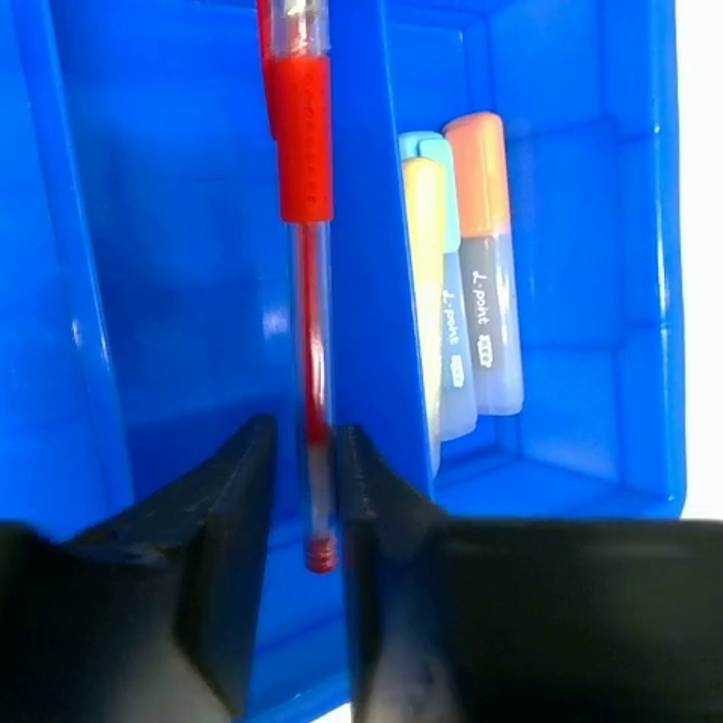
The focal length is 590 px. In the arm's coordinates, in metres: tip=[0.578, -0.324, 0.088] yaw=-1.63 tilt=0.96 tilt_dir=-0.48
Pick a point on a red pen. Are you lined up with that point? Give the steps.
Red pen: pixel (294, 44)
Where the gripper would land if lowered vertically: (302, 432)
Gap right in the image ≈ -0.021 m
Gap up in the image ≈ 0.077 m
Image right, in the arm's axes = (cos(yaw), sin(yaw)) = (cos(-1.63), sin(-1.63)) = (-0.059, -0.998)
Image up, in the arm's axes = (-sin(yaw), cos(yaw)) = (0.998, -0.059)
Move = gap right × image right + gap up × image up = -0.021 × (-0.059, -0.998) + 0.077 × (0.998, -0.059) = (0.078, 0.016) m
Target = tip + move = (0.578, -0.324) + (0.078, 0.016) = (0.656, -0.308) m
Distance to move = √(0.078² + 0.016²) = 0.080 m
Lined up (within 0.02 m)? 0.080 ≥ 0.02, so no
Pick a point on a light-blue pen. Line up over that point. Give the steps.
Light-blue pen: pixel (458, 402)
Where the gripper would land if lowered vertically: (302, 432)
Gap right in the image ≈ 0.090 m
Gap up in the image ≈ 0.000 m
Image right, in the arm's axes = (cos(yaw), sin(yaw)) = (cos(-1.63), sin(-1.63)) = (-0.059, -0.998)
Image up, in the arm's axes = (-sin(yaw), cos(yaw)) = (0.998, -0.059)
Move = gap right × image right + gap up × image up = 0.090 × (-0.059, -0.998) + 0.000 × (0.998, -0.059) = (-0.005, -0.090) m
Target = tip + move = (0.578, -0.324) + (-0.005, -0.090) = (0.573, -0.414) m
Distance to move = √((-0.005)² + (-0.090)²) = 0.090 m
Already lined up (within 0.02 m)? 0.090 ≥ 0.02, so no
